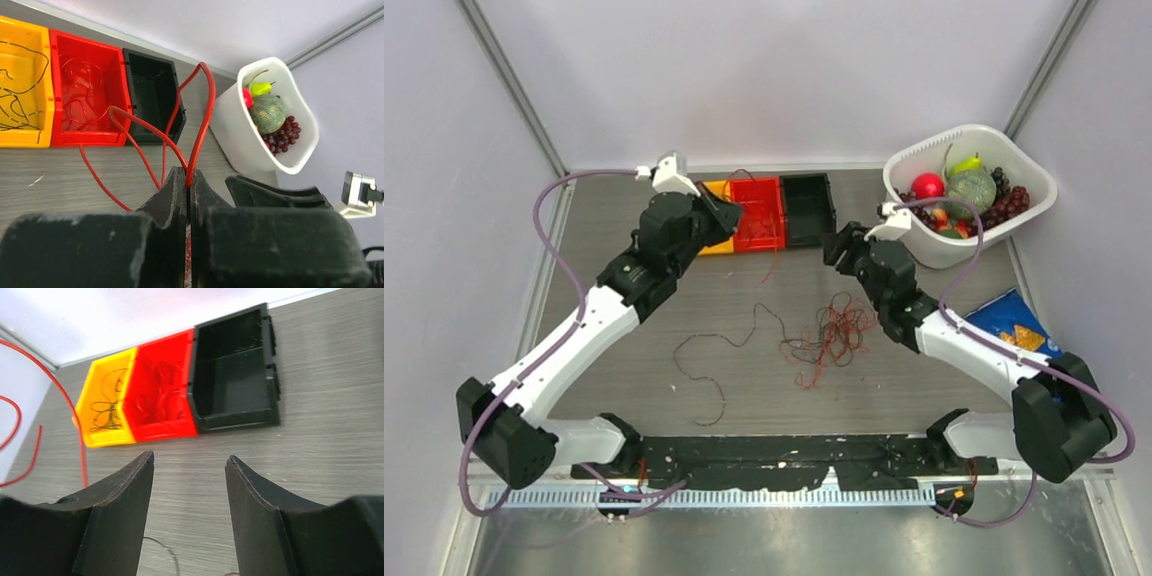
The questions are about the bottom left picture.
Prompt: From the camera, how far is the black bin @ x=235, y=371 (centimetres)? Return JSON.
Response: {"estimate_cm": 40.8}

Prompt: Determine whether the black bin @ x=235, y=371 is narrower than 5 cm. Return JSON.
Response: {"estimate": false}

